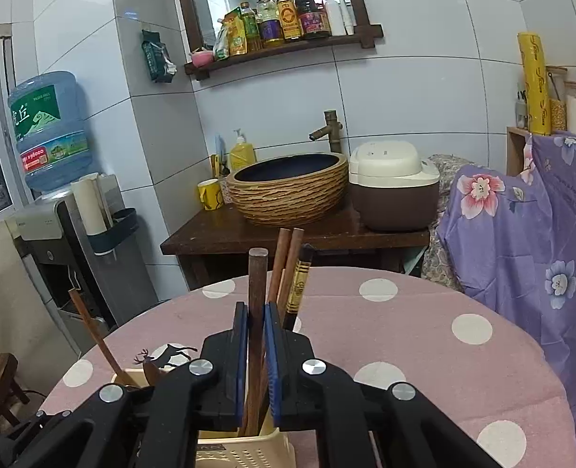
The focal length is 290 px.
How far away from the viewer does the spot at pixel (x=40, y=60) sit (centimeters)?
~69.5 cm

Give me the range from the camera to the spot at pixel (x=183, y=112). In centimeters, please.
~100.8 cm

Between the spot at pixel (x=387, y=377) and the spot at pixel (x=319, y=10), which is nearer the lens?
the spot at pixel (x=387, y=377)

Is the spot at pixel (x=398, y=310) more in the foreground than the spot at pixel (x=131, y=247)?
yes

